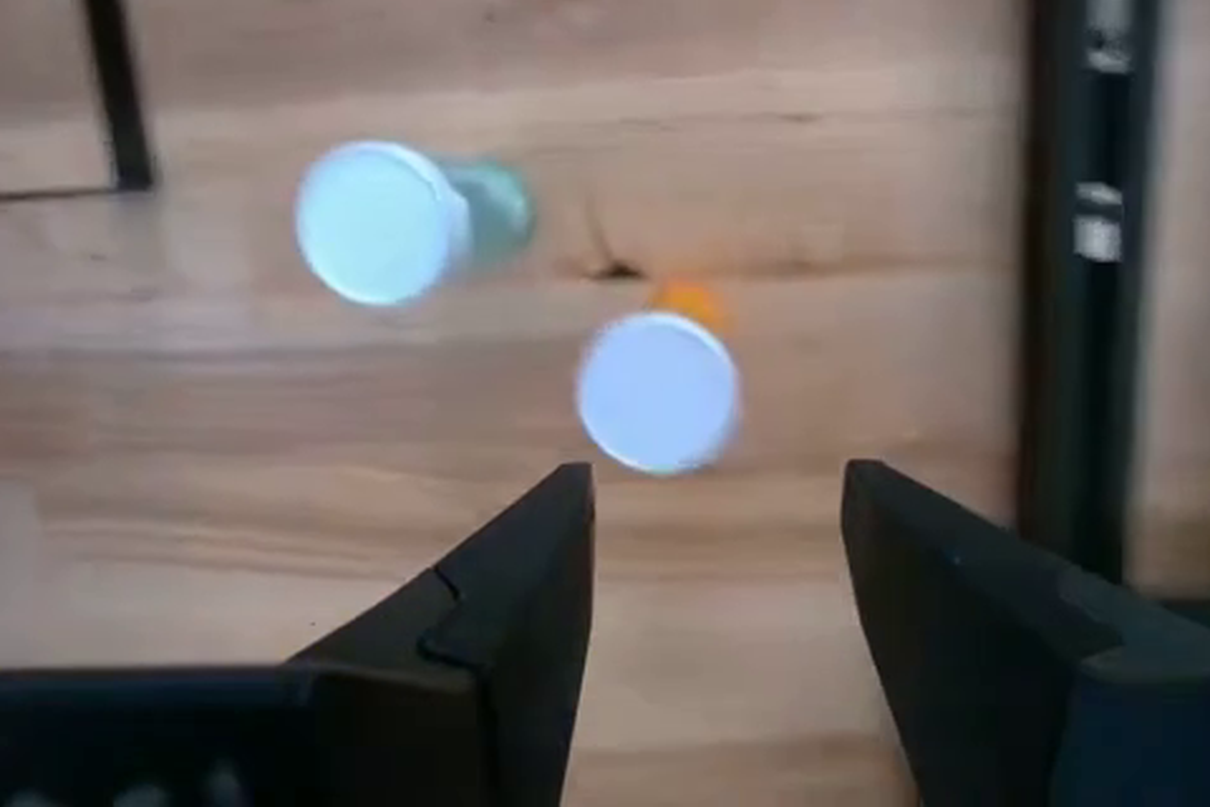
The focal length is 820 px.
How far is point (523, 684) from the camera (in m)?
0.068
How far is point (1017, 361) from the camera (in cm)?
18.9
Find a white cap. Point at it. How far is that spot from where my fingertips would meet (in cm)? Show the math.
Where the fingertips would meet: pixel (733, 493), depth ~ 10.9 cm
White cap: pixel (656, 382), depth ~ 12.9 cm
Ahead = object depth - fingertip depth = 12.9 - 10.9 = 2.0 cm
Right of the fingertips ~ -1.0 cm
Down from the fingertips ~ -1.4 cm
Straight-line distance = sqrt(ahead**2 + right**2 + down**2) = sqrt(2.0**2 + (-1.0)**2 + (-1.4)**2) = 2.6 cm
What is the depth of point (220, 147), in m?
0.199
